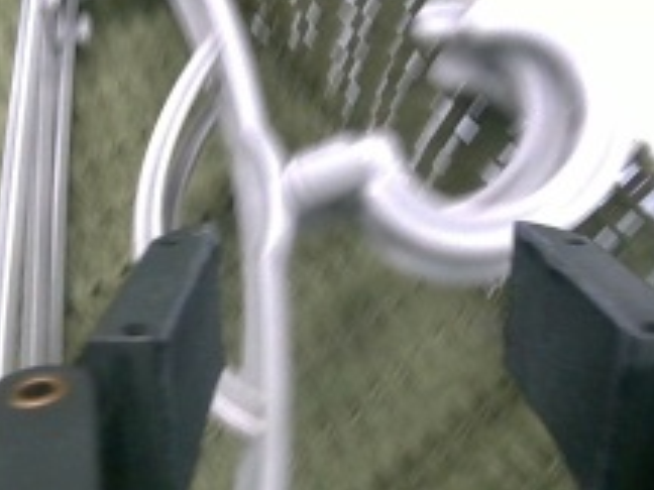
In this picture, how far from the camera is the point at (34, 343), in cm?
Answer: 23.6 cm
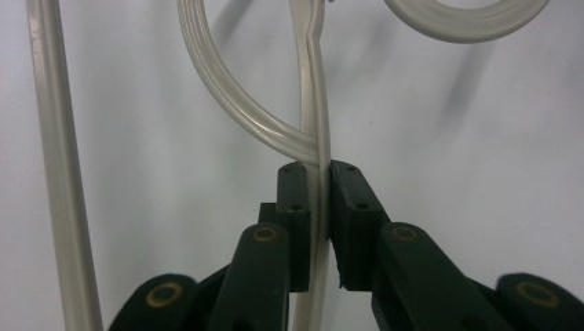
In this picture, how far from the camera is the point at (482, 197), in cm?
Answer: 14.9 cm
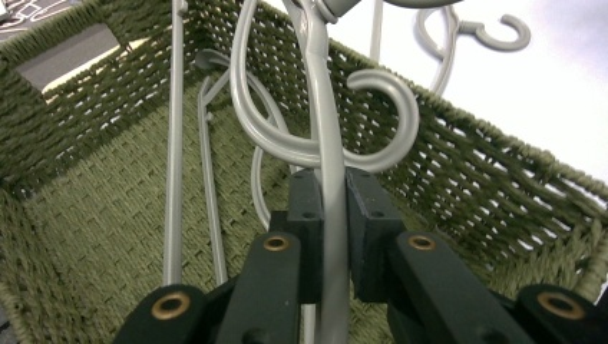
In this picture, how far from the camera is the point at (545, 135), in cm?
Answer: 30.6 cm
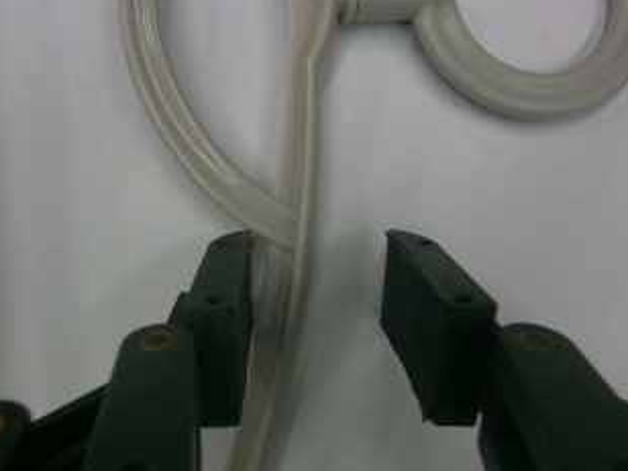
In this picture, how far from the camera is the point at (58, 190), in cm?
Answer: 11.0 cm
